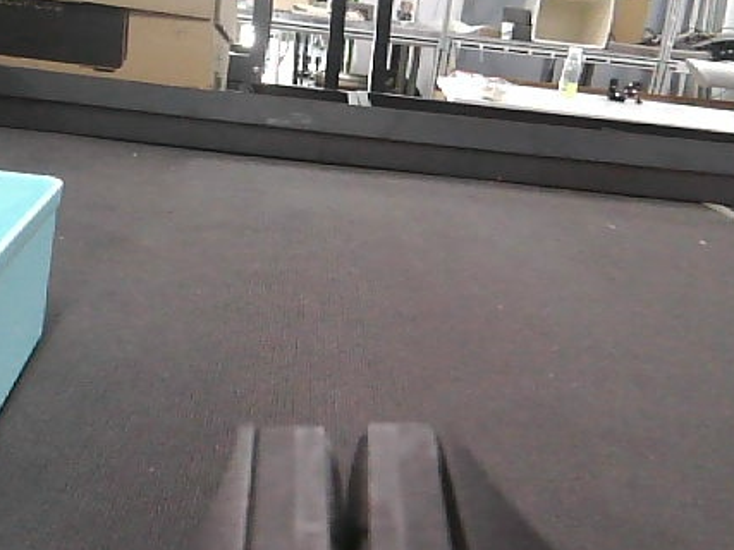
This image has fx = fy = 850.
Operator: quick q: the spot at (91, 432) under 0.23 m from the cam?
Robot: no
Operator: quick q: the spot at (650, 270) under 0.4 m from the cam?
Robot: no
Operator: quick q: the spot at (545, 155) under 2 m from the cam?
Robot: yes
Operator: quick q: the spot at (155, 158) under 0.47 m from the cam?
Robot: no
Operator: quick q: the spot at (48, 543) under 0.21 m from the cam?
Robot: no
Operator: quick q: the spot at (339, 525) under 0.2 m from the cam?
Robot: yes
